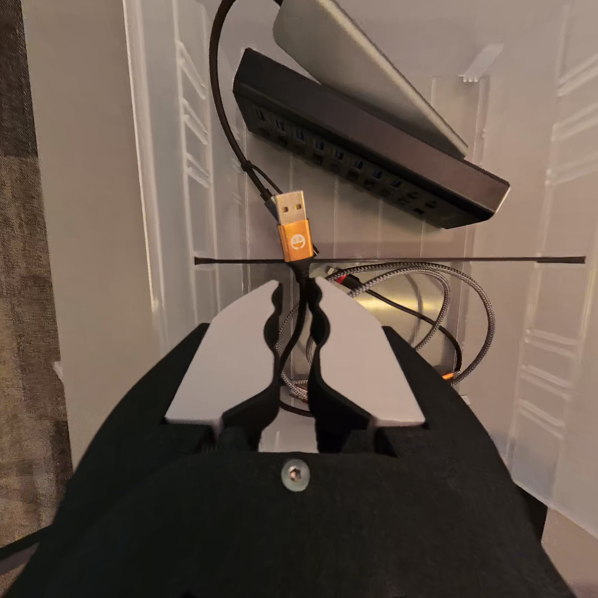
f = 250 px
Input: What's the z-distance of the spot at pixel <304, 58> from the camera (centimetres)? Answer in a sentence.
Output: The estimated depth of the spot at pixel <304, 58> from the camera is 13.6 cm.
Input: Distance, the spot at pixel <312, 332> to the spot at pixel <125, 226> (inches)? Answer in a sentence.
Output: The direct distance between the spot at pixel <312, 332> and the spot at pixel <125, 226> works out to 7.1 in.
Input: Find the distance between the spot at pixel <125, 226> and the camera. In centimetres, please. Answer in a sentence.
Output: The camera is separated from the spot at pixel <125, 226> by 19.9 cm.
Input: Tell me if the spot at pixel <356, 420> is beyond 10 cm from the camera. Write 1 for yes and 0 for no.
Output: 0
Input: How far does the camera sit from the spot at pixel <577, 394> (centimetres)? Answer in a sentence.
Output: From the lens, the spot at pixel <577, 394> is about 13.3 cm away.
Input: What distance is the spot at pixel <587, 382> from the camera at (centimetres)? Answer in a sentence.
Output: The distance between the lens and the spot at pixel <587, 382> is 12.8 cm.
